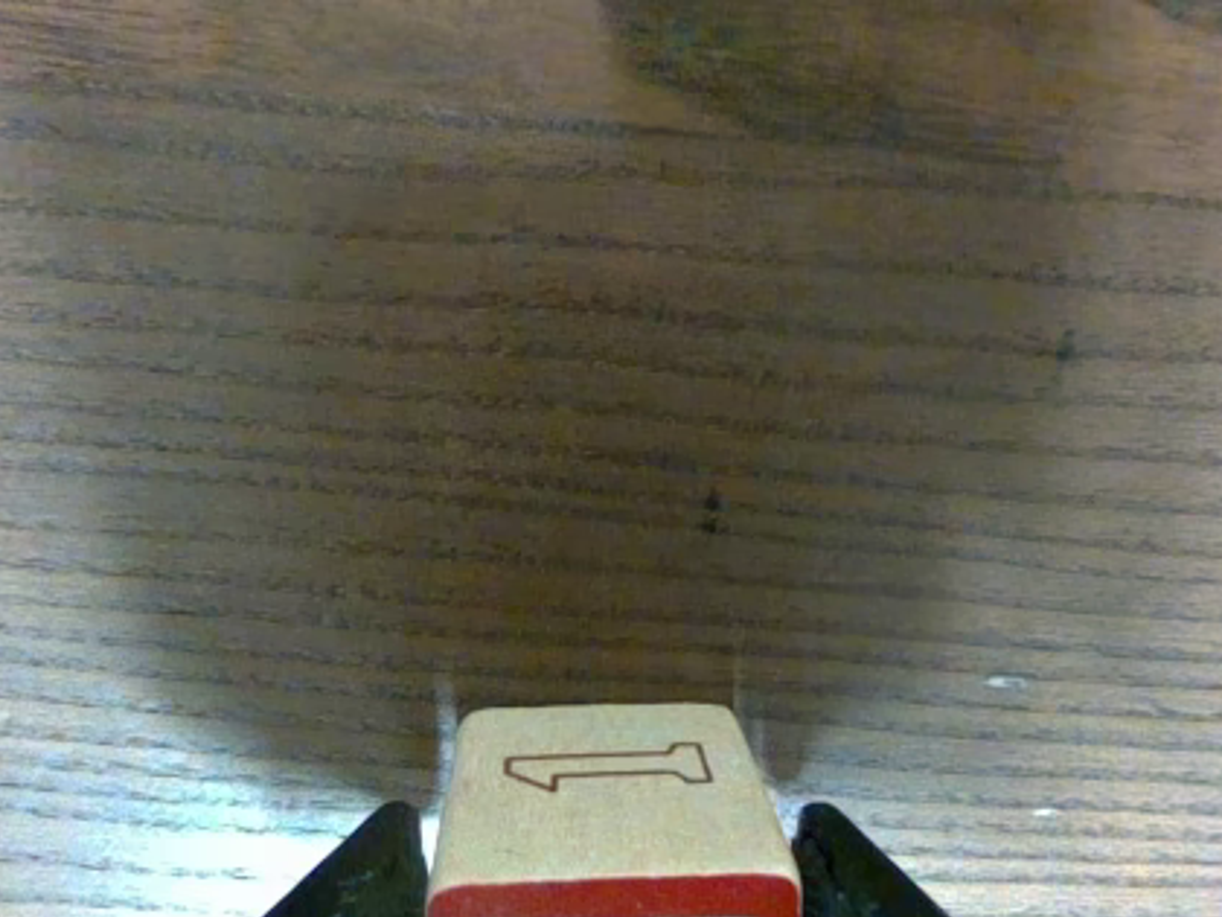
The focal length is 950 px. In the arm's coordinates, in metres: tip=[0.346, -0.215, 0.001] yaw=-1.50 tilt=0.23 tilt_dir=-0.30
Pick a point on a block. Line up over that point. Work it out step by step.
Block: at (612, 886)
Spot straight below the gripper: (589, 859)
Gap right in the picture ~ 0.000 m
Gap up in the picture ~ 0.012 m (as if seen from straight overhead; perspective puts the point's pixel below the landing spot)
Picture right, in the arm's axes = (cos(yaw), sin(yaw)) = (cos(-1.50), sin(-1.50)) = (0.071, -0.997)
Picture up, in the arm's axes = (-sin(yaw), cos(yaw)) = (0.997, 0.071)
Move = gap right * picture right + gap up * picture up = 0.000 * (0.071, -0.997) + 0.012 * (0.997, 0.071) = (0.012, 0.001) m
Goal = tip + move = (0.346, -0.215) + (0.012, 0.001) = (0.358, -0.214) m
Distance to move = sqrt(0.012**2 + 0.001**2) = 0.012 m
Lined up to begin with (within 0.02 m)? 0.012 < 0.02, so yes
